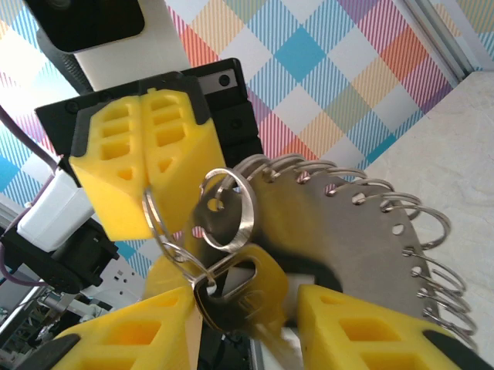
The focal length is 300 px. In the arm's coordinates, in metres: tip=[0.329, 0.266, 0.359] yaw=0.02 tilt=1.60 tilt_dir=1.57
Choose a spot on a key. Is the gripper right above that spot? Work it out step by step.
Key: pixel (251, 310)
Spot straight below the gripper: (248, 300)
Offset right in the image ≈ -0.003 m
Offset up in the image ≈ 0.002 m
Image right, in the arm's axes = (cos(yaw), sin(yaw)) = (cos(0.02), sin(0.02)) = (1.000, 0.020)
Image up, in the arm's axes = (-sin(yaw), cos(yaw)) = (-0.020, 1.000)
Move = offset right × image right + offset up × image up = -0.003 × (1.000, 0.020) + 0.002 × (-0.020, 1.000) = (-0.003, 0.002) m
Target = tip + move = (0.329, 0.266) + (-0.003, 0.002) = (0.326, 0.268) m
Distance to move = √((-0.003)² + 0.002²) = 0.004 m
Lined up (within 0.02 m)? 0.004 < 0.02, so yes
